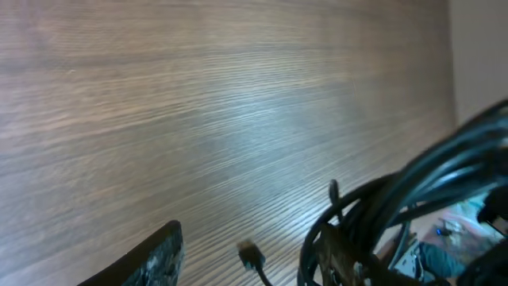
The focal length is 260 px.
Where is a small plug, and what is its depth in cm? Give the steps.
Location: (252, 256)
Edge pixels: (242, 260), (260, 251)
Span in the image = √((260 − 242)² + (260 − 251)²) = 20 px
Actual span ≈ 2.4 cm
Depth = focal length × actual span ÷ span in the image = 260 × 2.4 ÷ 20 = 31.2 cm
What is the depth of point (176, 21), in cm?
24.5
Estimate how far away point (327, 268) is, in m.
0.09
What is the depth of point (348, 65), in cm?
41.4
